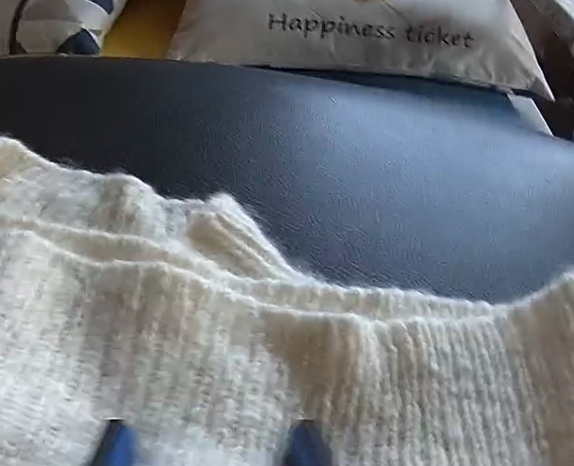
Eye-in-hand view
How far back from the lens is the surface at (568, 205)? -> Seen from the camera, the surface at (568, 205) lies at a depth of 22.6 centimeters.
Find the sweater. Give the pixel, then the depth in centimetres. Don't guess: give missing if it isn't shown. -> (24, 381), 11.2 centimeters
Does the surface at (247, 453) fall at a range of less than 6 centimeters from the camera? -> No.
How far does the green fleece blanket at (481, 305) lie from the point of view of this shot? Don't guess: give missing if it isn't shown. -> missing
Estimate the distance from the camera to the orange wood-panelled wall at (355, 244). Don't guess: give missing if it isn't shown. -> missing
